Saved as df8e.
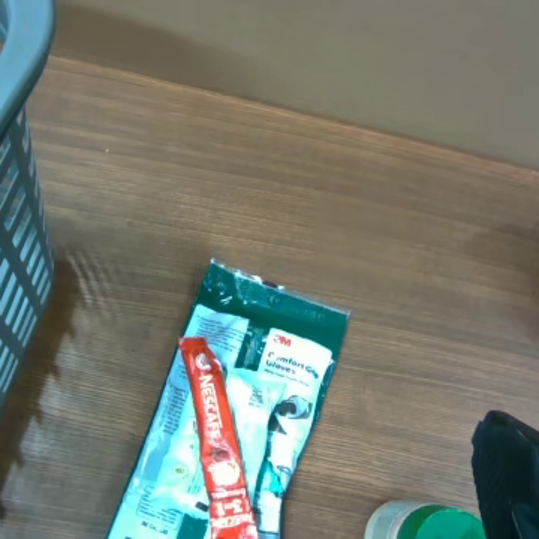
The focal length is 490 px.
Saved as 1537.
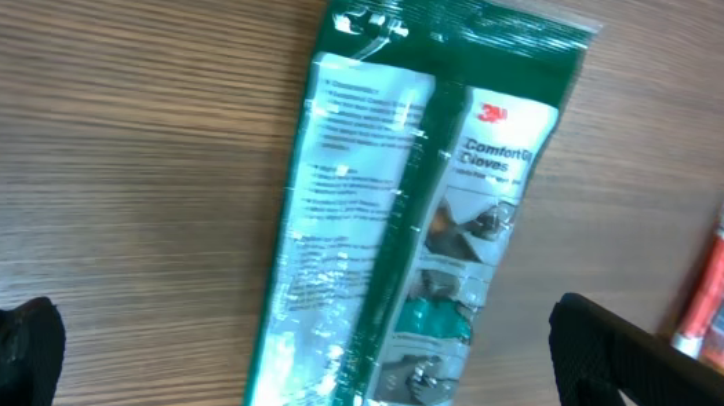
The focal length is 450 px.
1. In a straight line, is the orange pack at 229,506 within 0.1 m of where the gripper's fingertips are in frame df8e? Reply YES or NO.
NO
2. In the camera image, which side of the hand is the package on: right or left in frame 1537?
right
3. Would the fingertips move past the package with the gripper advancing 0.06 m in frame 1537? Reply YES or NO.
NO
